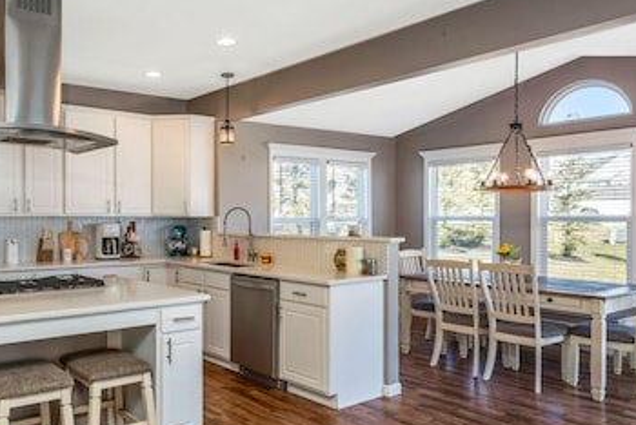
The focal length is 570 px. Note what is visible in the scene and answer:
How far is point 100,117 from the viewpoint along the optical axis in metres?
5.09

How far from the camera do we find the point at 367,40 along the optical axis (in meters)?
4.22

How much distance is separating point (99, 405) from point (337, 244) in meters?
2.37

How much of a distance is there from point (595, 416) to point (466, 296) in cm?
130

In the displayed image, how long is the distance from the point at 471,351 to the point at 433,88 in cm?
283

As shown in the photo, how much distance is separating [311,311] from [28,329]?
6.56 feet

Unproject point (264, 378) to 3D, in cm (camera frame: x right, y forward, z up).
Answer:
(-43, 433, -129)

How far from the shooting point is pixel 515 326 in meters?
4.88

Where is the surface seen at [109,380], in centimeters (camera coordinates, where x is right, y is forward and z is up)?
(-103, 265, -83)

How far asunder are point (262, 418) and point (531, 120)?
187 inches

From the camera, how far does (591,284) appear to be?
512 cm

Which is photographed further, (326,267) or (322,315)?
(326,267)

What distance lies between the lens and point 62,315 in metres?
2.49

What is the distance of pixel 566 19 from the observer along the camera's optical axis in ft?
10.5

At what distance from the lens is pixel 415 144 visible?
803 cm

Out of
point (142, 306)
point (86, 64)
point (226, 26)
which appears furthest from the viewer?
point (86, 64)

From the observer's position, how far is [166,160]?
5.49 metres

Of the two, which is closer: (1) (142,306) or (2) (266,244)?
(1) (142,306)

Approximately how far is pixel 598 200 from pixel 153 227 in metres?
4.57

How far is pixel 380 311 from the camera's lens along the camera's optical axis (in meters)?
4.23

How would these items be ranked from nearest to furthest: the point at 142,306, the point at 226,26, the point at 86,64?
the point at 142,306, the point at 226,26, the point at 86,64

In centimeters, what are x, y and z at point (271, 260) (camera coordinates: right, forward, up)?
(-44, 507, -43)

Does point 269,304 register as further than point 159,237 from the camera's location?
No
